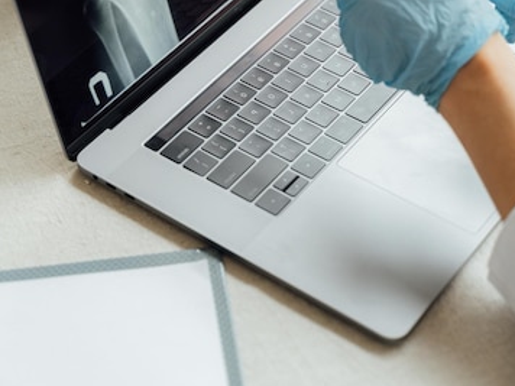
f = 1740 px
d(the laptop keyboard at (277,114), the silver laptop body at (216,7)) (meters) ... 0.105
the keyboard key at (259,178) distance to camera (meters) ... 1.086
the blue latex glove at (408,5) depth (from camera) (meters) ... 1.074
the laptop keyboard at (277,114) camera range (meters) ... 1.132
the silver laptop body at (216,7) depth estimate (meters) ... 1.200
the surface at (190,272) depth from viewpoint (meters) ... 1.044
